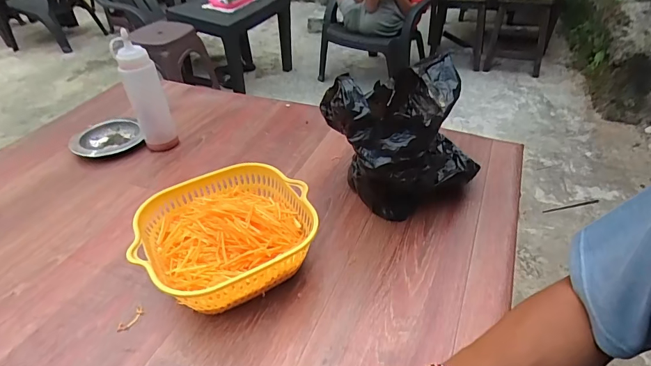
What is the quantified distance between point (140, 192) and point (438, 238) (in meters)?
0.413

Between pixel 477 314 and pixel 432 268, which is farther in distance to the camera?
pixel 432 268

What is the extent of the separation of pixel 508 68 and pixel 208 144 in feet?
7.821

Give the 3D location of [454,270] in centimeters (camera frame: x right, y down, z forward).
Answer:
(14.2, 9.7, 44.1)

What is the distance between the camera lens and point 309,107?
0.752m

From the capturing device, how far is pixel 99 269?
1.550 ft

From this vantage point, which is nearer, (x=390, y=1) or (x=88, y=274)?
(x=88, y=274)

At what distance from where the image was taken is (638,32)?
199.1cm

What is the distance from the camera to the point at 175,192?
0.467 m

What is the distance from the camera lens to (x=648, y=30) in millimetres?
2010

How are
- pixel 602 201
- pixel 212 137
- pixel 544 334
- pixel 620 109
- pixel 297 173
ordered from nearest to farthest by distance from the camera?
pixel 544 334 < pixel 297 173 < pixel 212 137 < pixel 602 201 < pixel 620 109

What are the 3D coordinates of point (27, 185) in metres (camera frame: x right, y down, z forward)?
(-0.443, 0.004, 0.624)

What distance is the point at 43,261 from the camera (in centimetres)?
48.9

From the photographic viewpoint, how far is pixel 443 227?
0.496 metres

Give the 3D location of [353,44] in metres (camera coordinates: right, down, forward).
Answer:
(0.164, -0.800, 2.328)

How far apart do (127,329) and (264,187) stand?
209mm

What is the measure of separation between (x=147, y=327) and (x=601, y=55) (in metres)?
2.581

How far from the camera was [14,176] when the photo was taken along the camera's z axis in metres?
0.652

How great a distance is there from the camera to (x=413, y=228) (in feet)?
1.607

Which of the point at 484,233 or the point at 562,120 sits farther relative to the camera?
the point at 562,120

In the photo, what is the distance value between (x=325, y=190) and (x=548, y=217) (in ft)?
4.208

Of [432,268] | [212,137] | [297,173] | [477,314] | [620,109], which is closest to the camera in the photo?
[477,314]

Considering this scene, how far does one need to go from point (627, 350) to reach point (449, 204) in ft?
0.826
